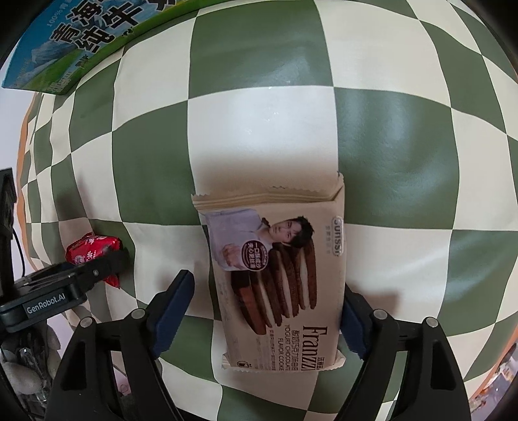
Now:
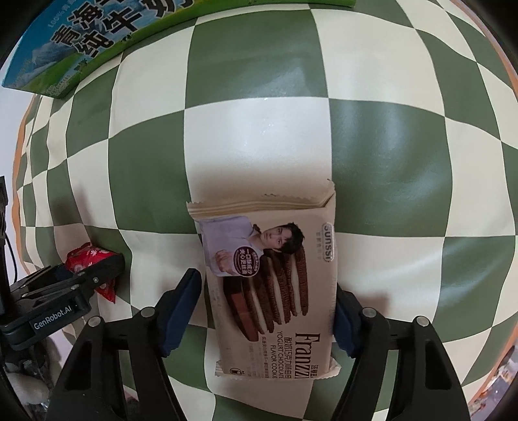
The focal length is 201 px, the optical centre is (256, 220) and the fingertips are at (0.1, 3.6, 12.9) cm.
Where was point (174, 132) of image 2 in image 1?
[177, 123]
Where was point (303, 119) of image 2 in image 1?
[308, 108]
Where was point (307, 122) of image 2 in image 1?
[312, 111]
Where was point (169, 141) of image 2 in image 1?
[173, 132]
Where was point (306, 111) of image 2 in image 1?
[310, 100]
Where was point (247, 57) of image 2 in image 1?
[250, 47]
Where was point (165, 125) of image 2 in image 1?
[169, 115]
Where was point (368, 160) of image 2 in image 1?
[375, 150]
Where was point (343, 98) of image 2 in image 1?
[348, 87]
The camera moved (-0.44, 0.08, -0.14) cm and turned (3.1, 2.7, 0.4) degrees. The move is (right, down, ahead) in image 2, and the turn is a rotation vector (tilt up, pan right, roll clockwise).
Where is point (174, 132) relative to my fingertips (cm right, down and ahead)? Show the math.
In image 1: (177, 123)
Lens distortion: too large to triangulate
Estimated depth ≈ 15.5 cm
Right of the camera ≈ -7.3 cm
Down from the camera ≈ -7.8 cm
From the fingertips = (right, down, depth) - fingertips = (-7.3, -7.8, 15.5) - (0.1, 3.6, 12.9) = (-7.4, -11.4, 2.6) cm
Is that point where the fingertips would close? no
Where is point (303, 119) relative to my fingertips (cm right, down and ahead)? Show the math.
In image 1: (308, 108)
Lens distortion: too large to triangulate
Estimated depth ≈ 13.1 cm
Right of the camera ≈ 3.5 cm
Down from the camera ≈ -7.4 cm
From the fingertips = (right, down, depth) - fingertips = (3.5, -7.4, 13.1) - (0.1, 3.6, 12.9) = (3.4, -11.0, 0.2) cm
Is that point where the fingertips would close? no
